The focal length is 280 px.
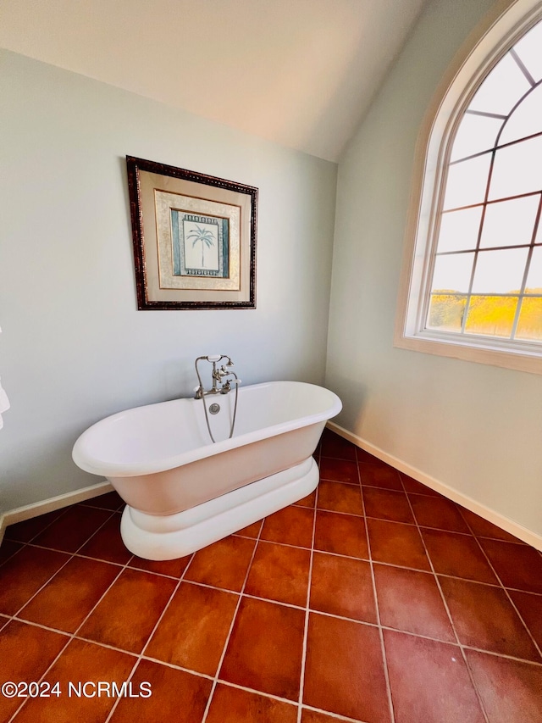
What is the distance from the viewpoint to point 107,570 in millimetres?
1250

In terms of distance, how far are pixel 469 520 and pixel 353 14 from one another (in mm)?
2802

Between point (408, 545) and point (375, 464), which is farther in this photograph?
point (375, 464)

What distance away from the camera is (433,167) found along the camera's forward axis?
65.9 inches

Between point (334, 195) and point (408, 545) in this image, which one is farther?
point (334, 195)

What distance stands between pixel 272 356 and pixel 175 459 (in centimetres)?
125

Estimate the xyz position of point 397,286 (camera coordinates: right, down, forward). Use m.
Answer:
(0.87, -0.52, 1.89)

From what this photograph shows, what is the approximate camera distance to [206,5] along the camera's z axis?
1.28 meters

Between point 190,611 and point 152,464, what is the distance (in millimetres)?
593

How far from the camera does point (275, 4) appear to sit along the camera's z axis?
1.34 metres

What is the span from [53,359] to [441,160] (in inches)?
98.4

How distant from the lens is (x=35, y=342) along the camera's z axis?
1.41 metres

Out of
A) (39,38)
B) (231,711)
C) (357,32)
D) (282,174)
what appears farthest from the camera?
(282,174)

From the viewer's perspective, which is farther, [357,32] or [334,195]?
[334,195]

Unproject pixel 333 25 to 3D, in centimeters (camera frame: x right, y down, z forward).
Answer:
(33, -177, 145)

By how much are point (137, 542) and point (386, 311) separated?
2.02 meters

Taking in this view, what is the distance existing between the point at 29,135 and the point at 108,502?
76.4 inches

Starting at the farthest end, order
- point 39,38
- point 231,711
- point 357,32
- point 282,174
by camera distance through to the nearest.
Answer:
point 282,174 → point 357,32 → point 39,38 → point 231,711

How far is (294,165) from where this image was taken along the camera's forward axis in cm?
202

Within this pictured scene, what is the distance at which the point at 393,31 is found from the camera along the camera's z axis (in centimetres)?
158

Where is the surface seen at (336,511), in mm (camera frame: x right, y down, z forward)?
(384, 878, 1617)

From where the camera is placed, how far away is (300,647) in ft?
3.20

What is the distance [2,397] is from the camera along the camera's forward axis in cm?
102
